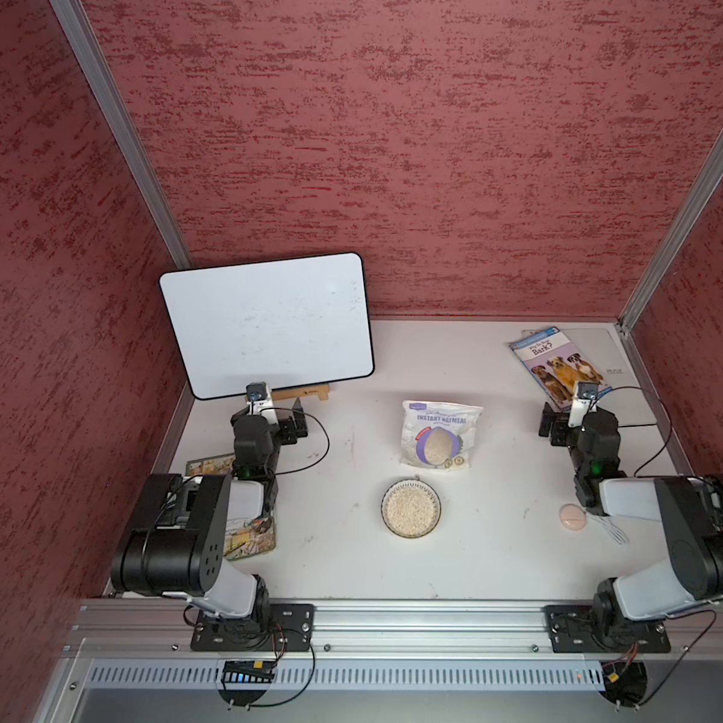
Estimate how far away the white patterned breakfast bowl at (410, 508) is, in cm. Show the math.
Real size ≈ 11.4 cm
Opposite edges: (395, 482), (426, 534)
Size in the image = √((426 − 395)² + (534 − 482)²) = 61 px
Focal length ≈ 440 px
Distance from the camera = focal length × real size / size in the image = 440 × 11.4 / 61 = 82.2 cm
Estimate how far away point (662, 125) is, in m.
0.87
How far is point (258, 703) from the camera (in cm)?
68.8
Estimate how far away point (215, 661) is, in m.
0.72
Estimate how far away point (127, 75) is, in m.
0.80
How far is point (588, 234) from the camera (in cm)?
105.9
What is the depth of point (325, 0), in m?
0.71
